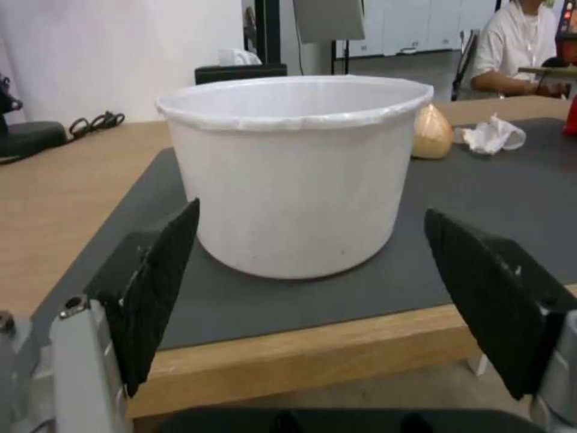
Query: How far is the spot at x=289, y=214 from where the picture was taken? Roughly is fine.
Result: ~20 cm
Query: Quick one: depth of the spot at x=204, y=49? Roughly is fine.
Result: ~71 cm
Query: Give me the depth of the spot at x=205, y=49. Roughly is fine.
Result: ~71 cm
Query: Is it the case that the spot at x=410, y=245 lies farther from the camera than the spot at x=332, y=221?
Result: yes
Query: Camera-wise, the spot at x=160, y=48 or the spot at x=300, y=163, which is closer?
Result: the spot at x=300, y=163
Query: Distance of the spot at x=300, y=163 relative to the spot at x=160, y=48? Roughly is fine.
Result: ~66 cm
